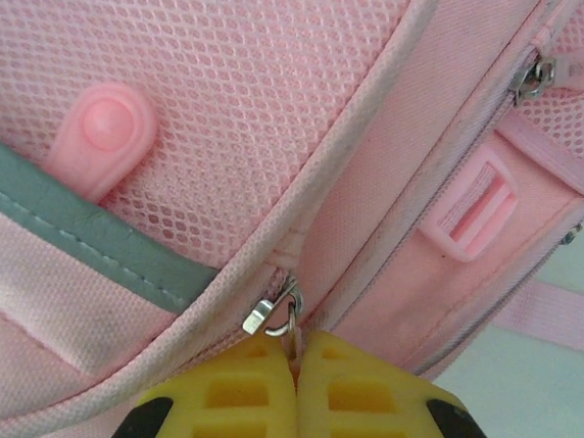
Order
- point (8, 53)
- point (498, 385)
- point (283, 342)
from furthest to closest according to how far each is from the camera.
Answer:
point (498, 385)
point (283, 342)
point (8, 53)

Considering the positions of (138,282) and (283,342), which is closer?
(138,282)

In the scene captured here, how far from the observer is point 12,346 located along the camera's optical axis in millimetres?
67

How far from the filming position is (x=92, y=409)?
0.221ft

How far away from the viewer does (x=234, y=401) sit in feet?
0.235

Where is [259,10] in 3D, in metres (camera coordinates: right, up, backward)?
(-0.005, 0.034, -0.064)

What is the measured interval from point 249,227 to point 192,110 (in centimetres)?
2.2

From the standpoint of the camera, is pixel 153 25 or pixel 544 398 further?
pixel 544 398

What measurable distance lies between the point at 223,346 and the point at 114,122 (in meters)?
0.045

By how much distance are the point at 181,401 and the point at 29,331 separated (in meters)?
0.029

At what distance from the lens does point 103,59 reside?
0.064 metres

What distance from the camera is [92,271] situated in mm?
64

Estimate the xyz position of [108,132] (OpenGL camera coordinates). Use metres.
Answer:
(-0.029, 0.014, -0.063)

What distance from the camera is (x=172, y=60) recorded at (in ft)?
0.210

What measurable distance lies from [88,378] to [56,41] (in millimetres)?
56

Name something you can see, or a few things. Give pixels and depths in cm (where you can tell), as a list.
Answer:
- soft mesh panel (224, 57)
- loose pink strap (570, 319): 19.2 cm

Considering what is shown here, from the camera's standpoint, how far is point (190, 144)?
0.216ft

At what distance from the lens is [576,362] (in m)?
0.193
